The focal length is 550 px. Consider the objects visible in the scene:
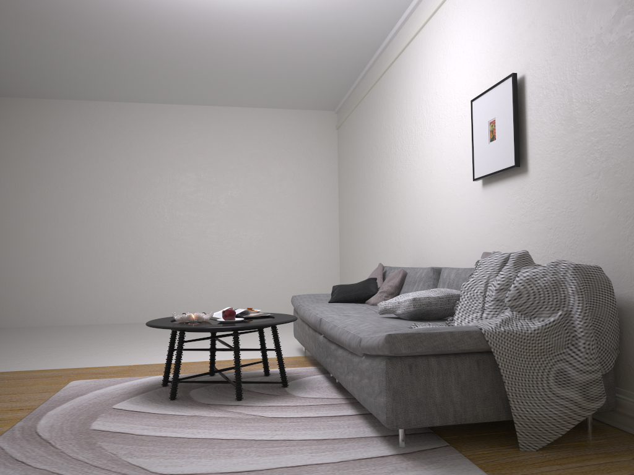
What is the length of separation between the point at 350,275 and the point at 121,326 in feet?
10.5

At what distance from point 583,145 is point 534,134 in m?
0.47

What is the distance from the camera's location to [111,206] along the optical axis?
25.9 ft

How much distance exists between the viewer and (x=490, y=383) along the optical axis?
2315 millimetres

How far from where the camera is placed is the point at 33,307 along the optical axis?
7624mm

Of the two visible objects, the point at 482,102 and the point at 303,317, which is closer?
the point at 482,102

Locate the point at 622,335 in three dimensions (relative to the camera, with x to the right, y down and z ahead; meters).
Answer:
(1.30, 0.45, 2.52)

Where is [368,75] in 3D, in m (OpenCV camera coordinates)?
(0.36, -2.03, 6.84)

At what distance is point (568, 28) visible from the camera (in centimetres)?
289

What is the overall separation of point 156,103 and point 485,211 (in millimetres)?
5943

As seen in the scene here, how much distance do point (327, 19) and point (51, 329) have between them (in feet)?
17.2

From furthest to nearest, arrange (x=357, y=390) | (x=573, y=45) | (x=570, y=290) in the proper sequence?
1. (x=573, y=45)
2. (x=357, y=390)
3. (x=570, y=290)

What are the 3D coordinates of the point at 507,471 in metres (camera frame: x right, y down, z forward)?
(0.62, 0.86, 2.03)

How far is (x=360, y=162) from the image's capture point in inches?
285

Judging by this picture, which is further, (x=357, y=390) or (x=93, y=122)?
(x=93, y=122)

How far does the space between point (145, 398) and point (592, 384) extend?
2.40 meters

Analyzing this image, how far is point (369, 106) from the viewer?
6.76 metres

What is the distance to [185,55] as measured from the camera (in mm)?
6278

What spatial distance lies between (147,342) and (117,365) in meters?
1.36

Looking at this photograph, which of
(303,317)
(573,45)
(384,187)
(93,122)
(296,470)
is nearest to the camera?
(296,470)

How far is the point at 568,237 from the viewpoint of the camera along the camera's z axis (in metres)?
2.91

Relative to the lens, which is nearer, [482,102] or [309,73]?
[482,102]

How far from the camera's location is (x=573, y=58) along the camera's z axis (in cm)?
286
